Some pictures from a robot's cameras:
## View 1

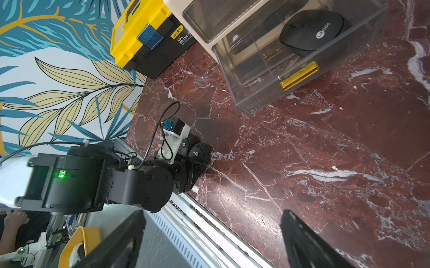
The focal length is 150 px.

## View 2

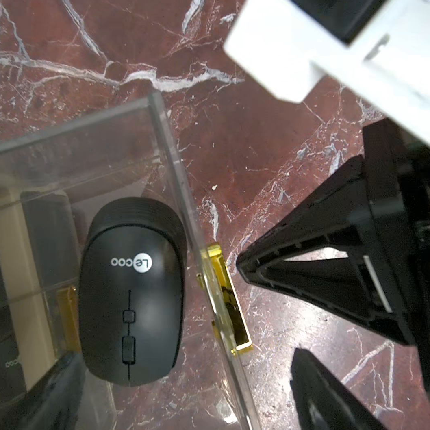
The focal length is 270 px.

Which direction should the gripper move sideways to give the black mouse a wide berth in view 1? left
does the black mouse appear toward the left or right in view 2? left
